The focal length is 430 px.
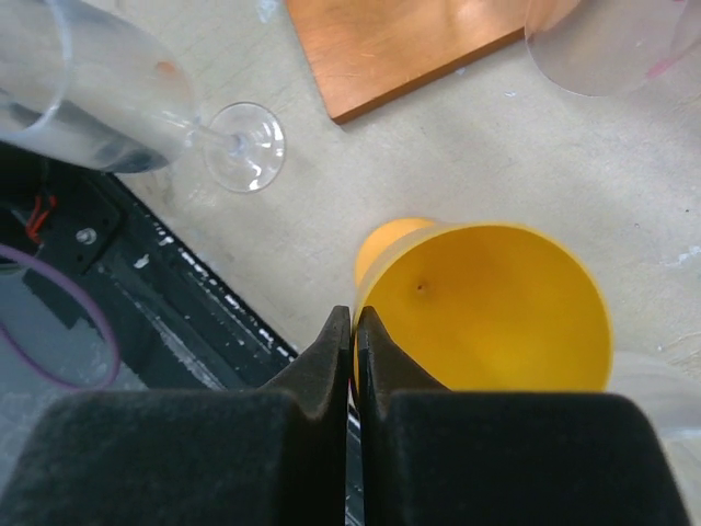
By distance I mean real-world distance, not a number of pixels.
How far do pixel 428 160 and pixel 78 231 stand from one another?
0.961ft

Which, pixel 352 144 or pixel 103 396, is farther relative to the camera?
pixel 352 144

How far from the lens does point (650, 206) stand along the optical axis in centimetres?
26.9

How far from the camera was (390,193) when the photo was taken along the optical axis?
30.5cm

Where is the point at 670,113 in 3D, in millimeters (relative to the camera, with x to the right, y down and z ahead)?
(194, -96, 262)

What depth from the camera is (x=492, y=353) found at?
17.5 cm

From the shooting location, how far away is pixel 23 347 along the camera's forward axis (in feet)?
1.26

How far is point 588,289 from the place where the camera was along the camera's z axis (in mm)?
144

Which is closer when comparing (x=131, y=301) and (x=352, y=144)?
(x=352, y=144)

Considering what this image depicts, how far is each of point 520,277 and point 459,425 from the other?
142 mm

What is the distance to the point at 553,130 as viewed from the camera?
278 mm

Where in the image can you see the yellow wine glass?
(493,307)

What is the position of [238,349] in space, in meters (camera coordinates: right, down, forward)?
(-0.094, 0.063, 0.338)

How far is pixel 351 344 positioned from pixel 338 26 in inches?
9.83

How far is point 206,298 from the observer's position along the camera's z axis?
0.34m

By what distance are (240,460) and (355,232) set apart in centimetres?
28.4

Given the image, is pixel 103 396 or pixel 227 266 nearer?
pixel 103 396

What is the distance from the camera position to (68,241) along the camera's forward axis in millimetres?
360
